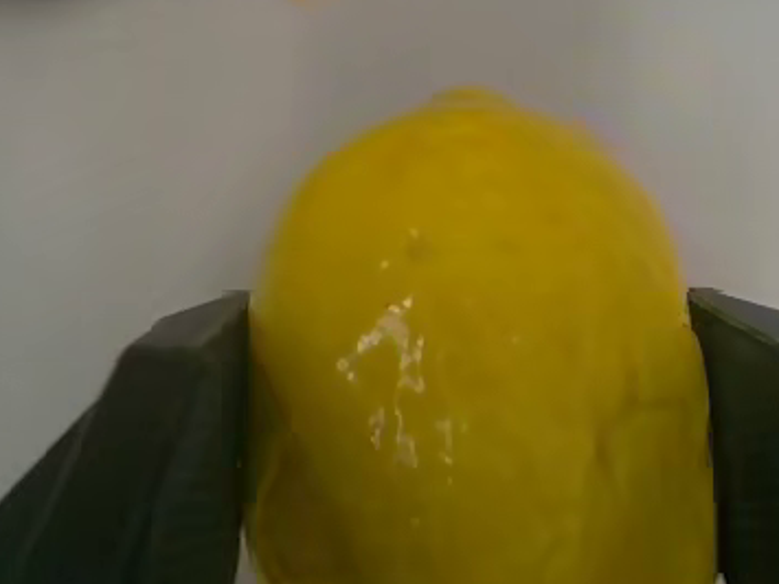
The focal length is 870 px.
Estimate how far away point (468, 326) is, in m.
0.07
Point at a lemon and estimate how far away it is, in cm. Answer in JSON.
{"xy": [483, 510], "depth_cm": 7.1}
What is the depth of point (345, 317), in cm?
7.7
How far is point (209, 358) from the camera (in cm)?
7.0
